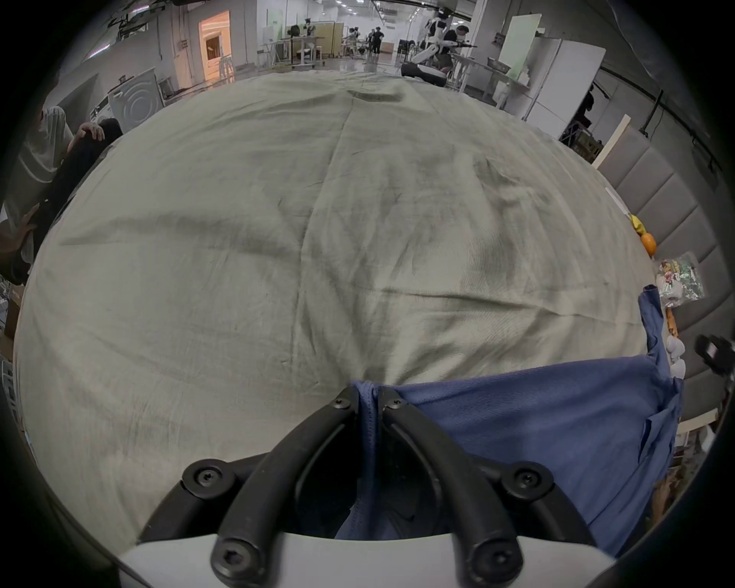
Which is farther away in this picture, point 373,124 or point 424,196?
Farther: point 373,124
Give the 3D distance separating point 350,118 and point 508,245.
They're about 0.25 m apart.
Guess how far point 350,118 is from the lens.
About 0.23 m.
